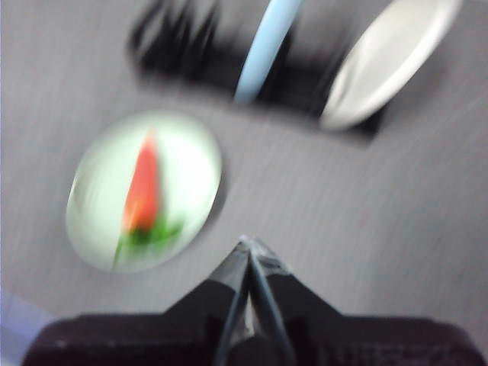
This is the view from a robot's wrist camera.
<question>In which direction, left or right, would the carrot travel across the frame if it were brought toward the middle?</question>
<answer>Right</answer>
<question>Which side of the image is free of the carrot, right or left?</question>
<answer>Right</answer>
